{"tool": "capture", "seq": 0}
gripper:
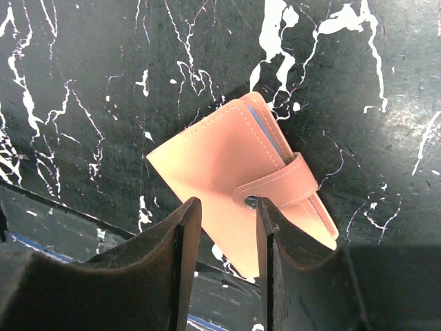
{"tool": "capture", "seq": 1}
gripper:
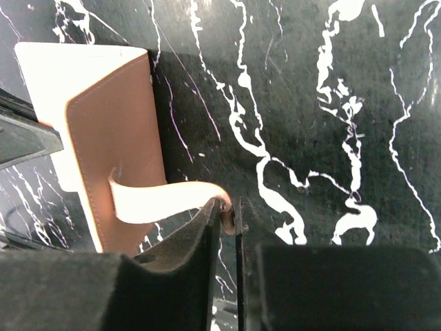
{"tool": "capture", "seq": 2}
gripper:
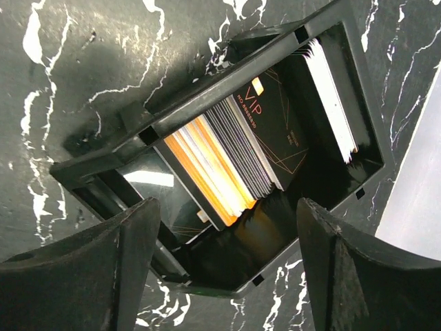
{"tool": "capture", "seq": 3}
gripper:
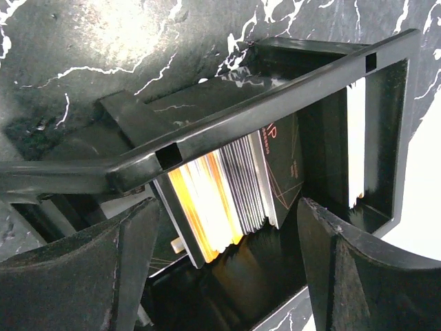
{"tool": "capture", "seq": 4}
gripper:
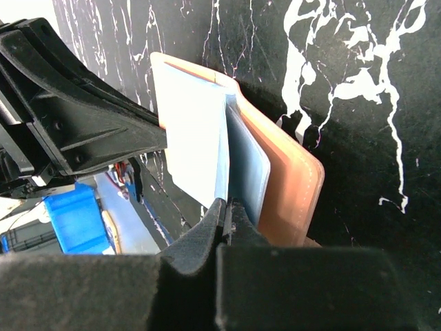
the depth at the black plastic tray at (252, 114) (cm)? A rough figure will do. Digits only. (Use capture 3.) 10
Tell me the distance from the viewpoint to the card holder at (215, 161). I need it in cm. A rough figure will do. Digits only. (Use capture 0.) 16
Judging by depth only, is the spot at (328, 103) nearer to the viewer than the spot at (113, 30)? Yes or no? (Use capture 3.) No
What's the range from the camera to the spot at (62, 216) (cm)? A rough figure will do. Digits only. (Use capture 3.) 12
